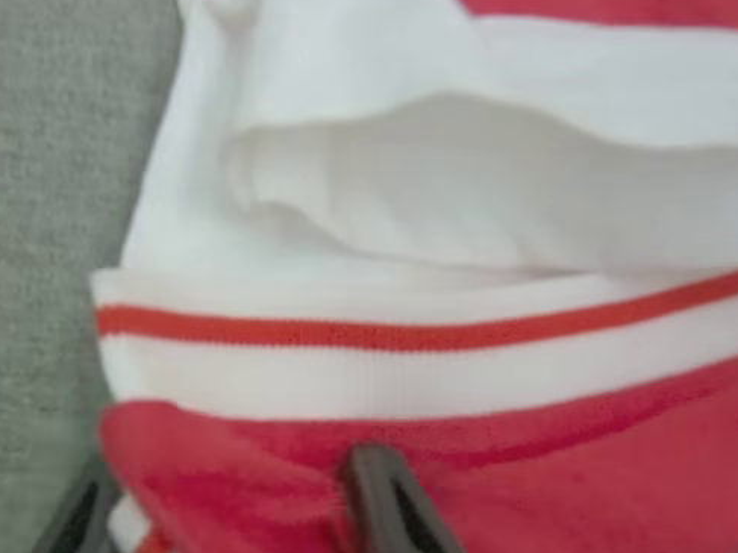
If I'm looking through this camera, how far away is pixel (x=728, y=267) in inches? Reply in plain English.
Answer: Approximately 4.9in.
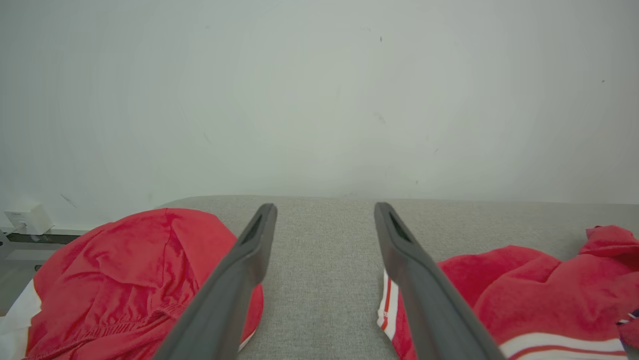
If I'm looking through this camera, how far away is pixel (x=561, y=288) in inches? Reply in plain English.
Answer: Approximately 7.0in.
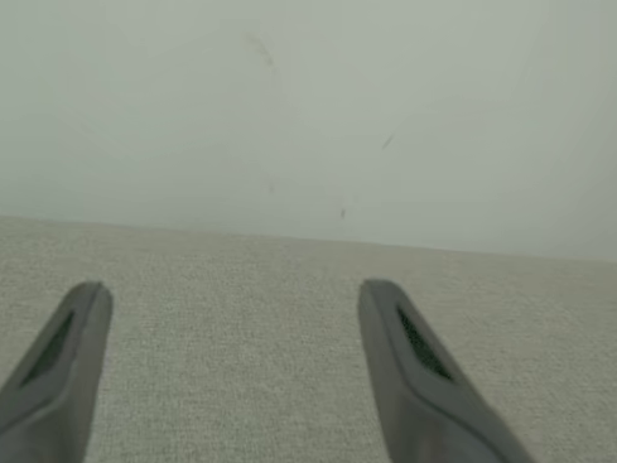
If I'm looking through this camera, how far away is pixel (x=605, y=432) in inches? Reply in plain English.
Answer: Approximately 12.3in.
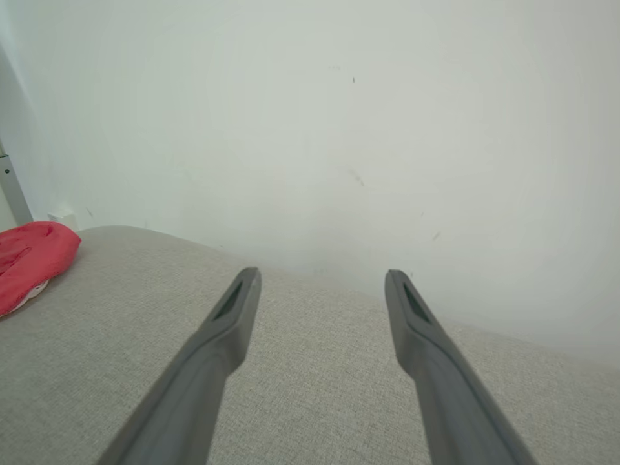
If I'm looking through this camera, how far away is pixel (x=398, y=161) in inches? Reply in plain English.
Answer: Approximately 21.2in.
